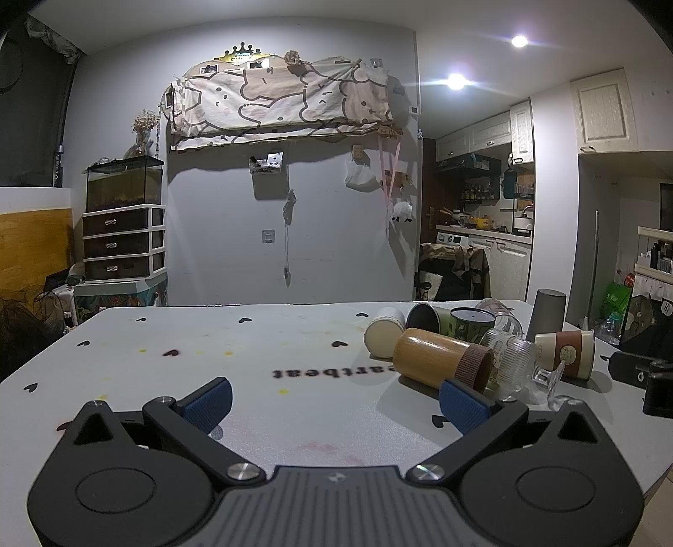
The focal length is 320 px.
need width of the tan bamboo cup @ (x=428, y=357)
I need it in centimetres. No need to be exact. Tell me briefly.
roughly 6cm

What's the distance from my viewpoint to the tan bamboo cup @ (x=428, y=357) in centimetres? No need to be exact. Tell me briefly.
I'd estimate 37cm.

